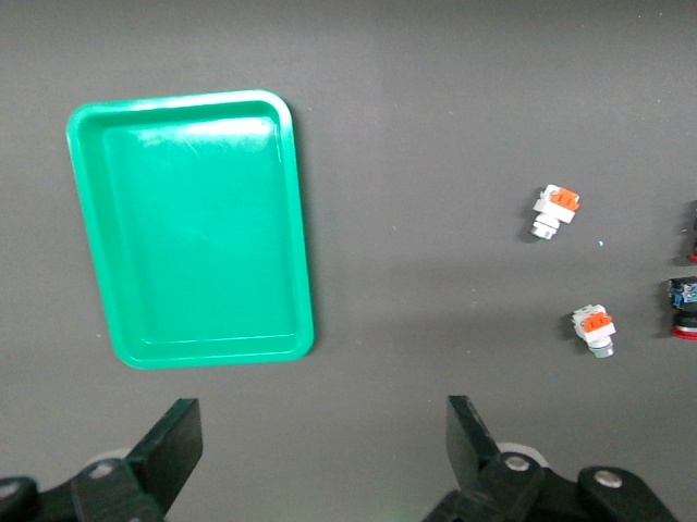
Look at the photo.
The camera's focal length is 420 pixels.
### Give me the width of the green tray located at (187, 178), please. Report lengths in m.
0.263m.

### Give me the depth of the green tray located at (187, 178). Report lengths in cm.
52.1cm.

